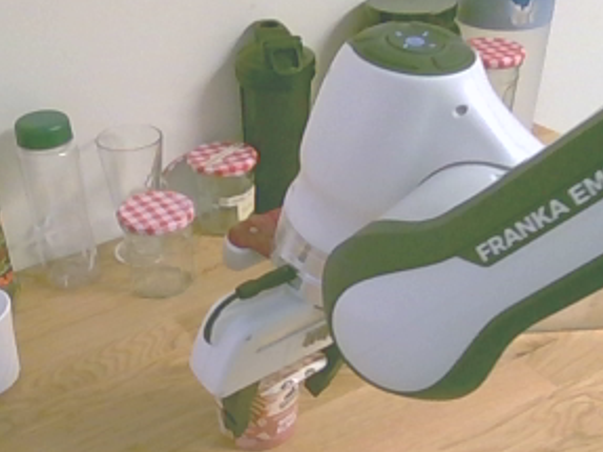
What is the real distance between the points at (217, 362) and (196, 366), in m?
0.027
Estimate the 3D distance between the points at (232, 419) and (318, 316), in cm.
13.2
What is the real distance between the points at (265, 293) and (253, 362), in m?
0.056
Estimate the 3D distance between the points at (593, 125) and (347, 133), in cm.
16.2
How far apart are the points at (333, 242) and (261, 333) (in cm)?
8.0
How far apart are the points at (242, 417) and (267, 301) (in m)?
0.137
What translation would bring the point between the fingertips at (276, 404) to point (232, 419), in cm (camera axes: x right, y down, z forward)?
-3.8, 0.9, -3.2
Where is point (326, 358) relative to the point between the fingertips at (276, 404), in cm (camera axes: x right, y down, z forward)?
4.2, -4.0, -1.5
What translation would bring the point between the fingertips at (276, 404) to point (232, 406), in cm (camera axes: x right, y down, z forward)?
-3.8, -0.3, -4.8
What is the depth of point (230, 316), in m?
0.541
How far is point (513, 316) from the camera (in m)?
0.372
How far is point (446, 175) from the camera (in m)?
0.457
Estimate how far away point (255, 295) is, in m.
0.539
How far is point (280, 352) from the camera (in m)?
0.595
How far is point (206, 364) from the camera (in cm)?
57.3
